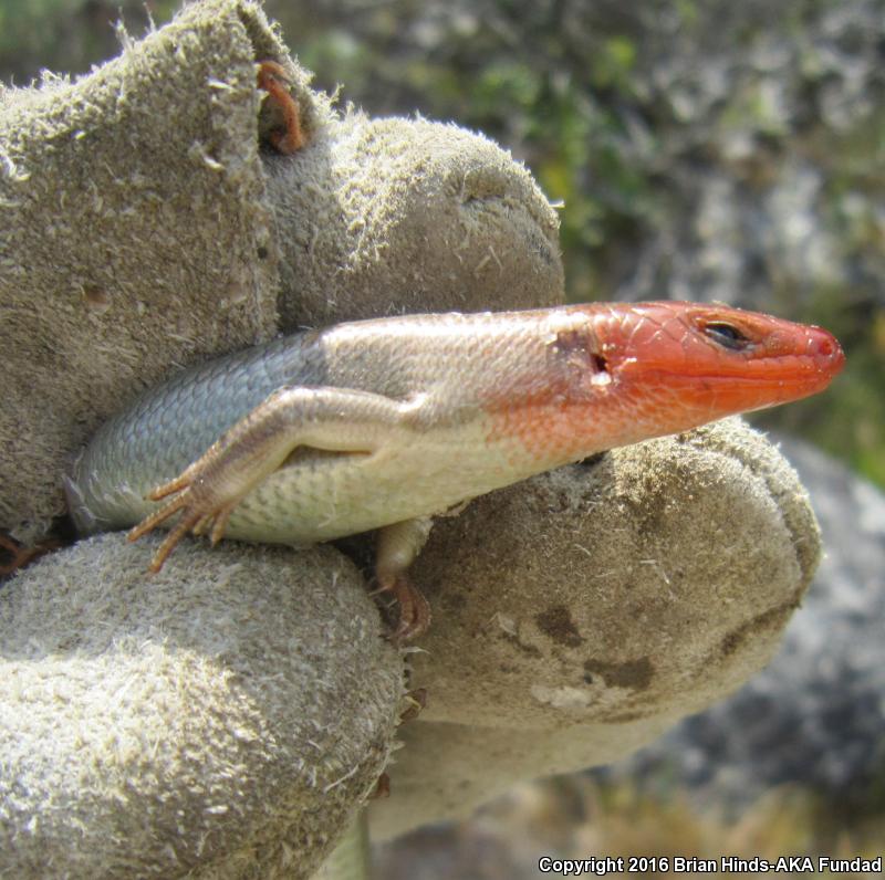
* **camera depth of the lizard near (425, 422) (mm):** 116
